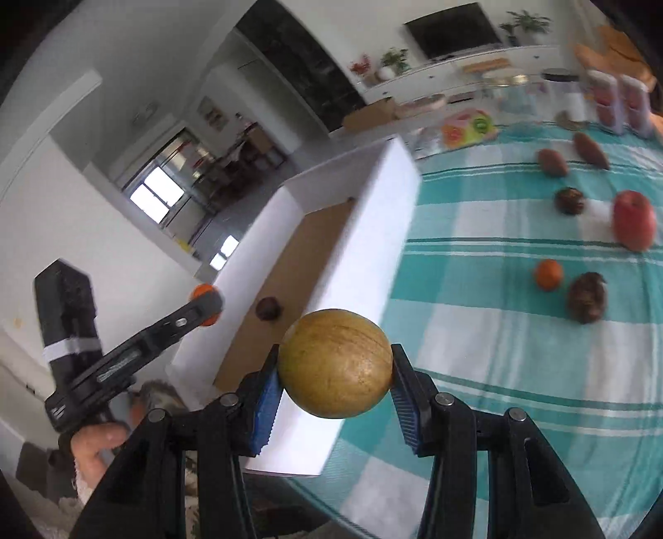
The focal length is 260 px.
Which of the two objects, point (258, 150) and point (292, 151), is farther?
point (292, 151)

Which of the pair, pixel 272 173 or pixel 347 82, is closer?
pixel 347 82

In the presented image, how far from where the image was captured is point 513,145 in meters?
0.32

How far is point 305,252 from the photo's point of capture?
49.0 centimetres

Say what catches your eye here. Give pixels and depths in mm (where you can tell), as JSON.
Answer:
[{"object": "yellow-brown round fruit", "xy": [332, 357], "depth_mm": 89}, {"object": "red apple", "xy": [634, 220]}, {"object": "teal checked tablecloth", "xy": [477, 344], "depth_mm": 211}]

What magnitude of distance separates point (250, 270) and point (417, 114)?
7.945 ft

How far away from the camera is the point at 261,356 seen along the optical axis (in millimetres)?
380

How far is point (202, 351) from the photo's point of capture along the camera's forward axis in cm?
41.6

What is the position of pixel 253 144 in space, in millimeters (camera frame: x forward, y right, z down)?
(3477, -1307, -2250)

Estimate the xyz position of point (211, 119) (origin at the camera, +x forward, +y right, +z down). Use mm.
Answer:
(3613, -2303, -3097)

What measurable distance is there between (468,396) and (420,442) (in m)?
0.17

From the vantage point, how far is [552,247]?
0.20m

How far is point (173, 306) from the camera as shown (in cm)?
169.5

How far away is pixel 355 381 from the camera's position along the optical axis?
0.09m

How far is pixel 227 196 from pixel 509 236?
16.450ft

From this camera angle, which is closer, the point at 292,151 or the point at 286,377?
the point at 286,377

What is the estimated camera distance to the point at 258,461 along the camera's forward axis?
170 mm

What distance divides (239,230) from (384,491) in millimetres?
3095
